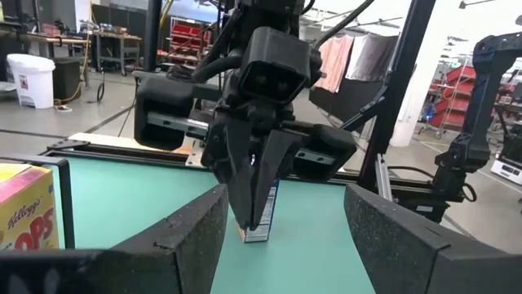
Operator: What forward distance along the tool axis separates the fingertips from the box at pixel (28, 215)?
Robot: Close to 2.7 in.
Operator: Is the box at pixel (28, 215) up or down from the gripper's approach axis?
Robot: The gripper should go down.
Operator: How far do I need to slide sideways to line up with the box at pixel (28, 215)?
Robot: About 7.3 in left, I think.
